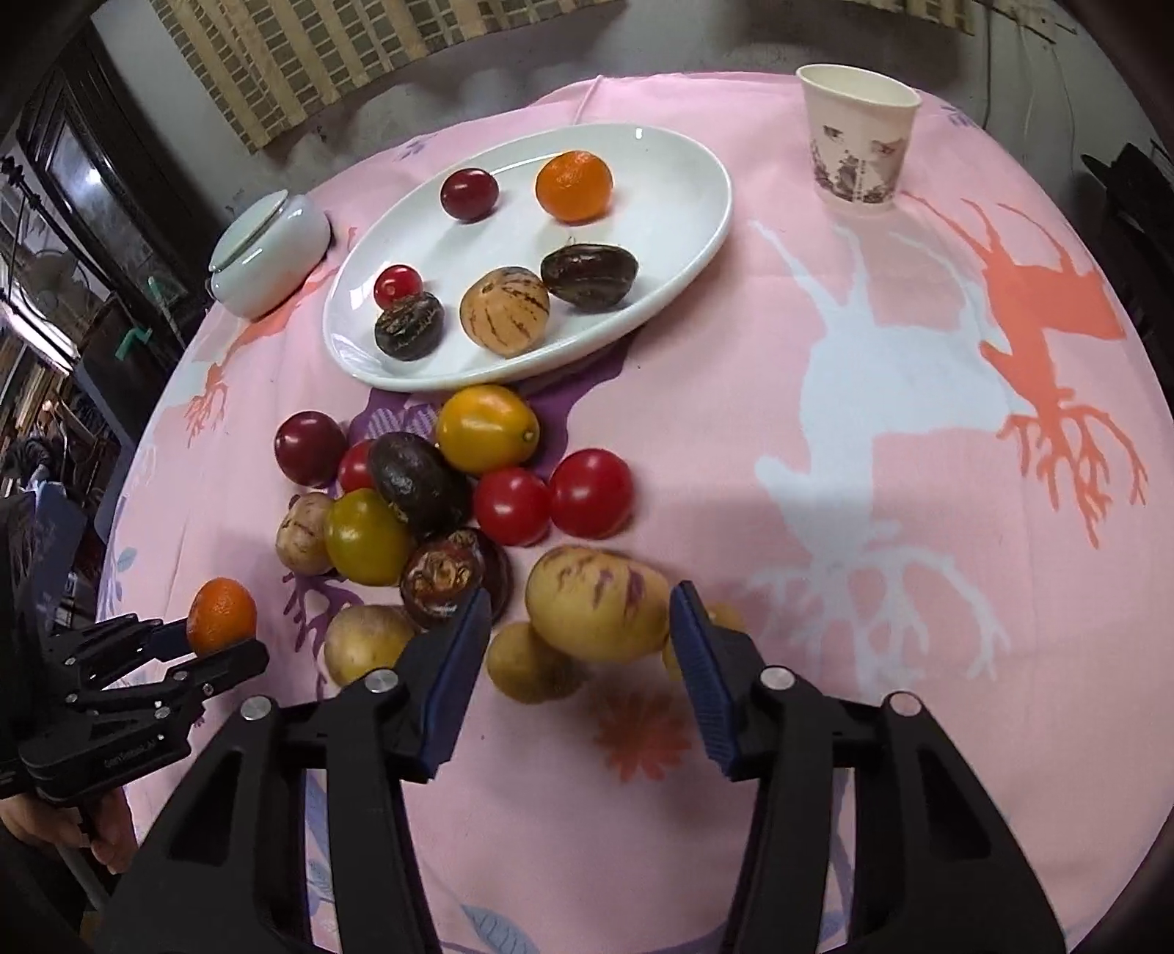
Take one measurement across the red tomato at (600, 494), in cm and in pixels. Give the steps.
True size ≈ 2.8 cm
Edges: (552, 494), (633, 494)
Size in pixels = 633 − 552 = 81 px
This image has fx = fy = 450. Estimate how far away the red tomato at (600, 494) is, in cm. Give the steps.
Distance = focal length × true size / size in pixels = 450 × 2.8 / 81 = 15.6 cm
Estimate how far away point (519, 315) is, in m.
0.182
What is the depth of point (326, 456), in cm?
20.5
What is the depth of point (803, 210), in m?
0.206
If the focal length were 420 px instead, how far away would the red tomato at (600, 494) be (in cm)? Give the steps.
Distance = focal length × true size / size in pixels = 420 × 2.8 / 81 = 14.5 cm
